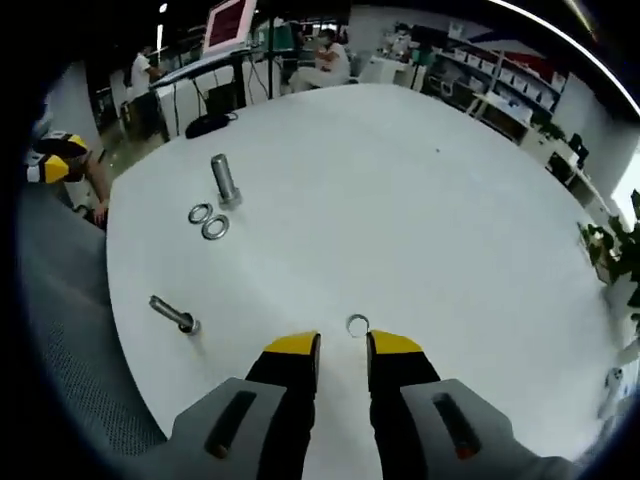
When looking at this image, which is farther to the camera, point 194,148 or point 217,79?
point 217,79

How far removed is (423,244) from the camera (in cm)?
22.7

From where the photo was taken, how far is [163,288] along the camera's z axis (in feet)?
0.55

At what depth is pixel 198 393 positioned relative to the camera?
0.373ft

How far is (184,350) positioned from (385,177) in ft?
1.08

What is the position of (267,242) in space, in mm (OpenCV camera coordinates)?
(-70, 4, 213)

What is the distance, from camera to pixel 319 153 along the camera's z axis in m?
0.33

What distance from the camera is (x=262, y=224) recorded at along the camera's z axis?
227mm

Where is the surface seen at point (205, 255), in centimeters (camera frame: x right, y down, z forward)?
(-13.8, 1.8, 19.7)

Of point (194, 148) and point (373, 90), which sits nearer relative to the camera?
point (194, 148)

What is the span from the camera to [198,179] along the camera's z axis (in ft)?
0.90

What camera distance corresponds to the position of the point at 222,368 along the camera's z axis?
0.436 feet

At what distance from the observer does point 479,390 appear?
126 millimetres

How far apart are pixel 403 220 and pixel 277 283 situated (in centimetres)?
16.1

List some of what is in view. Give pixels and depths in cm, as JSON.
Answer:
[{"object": "stud", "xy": [223, 181], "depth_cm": 21.0}, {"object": "small washer", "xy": [357, 323], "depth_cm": 17.0}, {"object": "bolt", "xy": [173, 315], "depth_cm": 11.7}]

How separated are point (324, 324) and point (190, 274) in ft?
0.48

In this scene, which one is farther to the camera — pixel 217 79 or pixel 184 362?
pixel 217 79

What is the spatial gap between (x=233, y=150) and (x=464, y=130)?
0.66m
